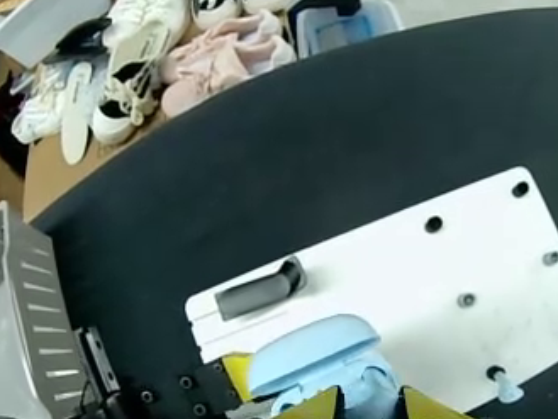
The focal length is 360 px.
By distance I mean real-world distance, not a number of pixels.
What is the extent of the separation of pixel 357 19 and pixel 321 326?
116.2 centimetres

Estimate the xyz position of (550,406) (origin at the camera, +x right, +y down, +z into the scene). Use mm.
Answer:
(207, 155, 189)

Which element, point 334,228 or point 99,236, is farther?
point 99,236

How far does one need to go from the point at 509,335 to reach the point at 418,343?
7.1 cm

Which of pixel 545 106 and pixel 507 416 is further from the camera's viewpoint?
pixel 545 106

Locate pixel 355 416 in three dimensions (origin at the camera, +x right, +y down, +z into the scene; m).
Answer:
(0.022, 0.066, 0.099)

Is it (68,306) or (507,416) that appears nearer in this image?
(507,416)

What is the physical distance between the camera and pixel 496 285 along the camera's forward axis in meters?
0.221

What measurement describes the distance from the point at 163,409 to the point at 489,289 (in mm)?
226

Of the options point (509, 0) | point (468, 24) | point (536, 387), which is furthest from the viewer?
point (509, 0)

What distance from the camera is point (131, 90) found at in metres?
0.610

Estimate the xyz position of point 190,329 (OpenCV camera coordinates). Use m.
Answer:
(-0.076, 0.094, 0.275)

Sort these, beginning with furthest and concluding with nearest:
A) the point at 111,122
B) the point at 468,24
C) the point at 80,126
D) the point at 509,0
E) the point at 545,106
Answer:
1. the point at 509,0
2. the point at 80,126
3. the point at 111,122
4. the point at 468,24
5. the point at 545,106

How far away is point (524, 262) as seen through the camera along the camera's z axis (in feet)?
0.722

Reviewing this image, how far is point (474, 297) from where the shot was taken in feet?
0.708

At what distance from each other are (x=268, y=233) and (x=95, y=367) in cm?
17.3

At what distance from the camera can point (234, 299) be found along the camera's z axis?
23.8cm

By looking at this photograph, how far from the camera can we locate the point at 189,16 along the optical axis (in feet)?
2.314

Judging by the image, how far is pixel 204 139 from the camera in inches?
12.75

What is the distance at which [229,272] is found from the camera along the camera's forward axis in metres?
0.281

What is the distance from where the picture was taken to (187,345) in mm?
273

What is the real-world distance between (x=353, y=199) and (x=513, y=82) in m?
0.199

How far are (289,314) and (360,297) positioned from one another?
0.175 feet
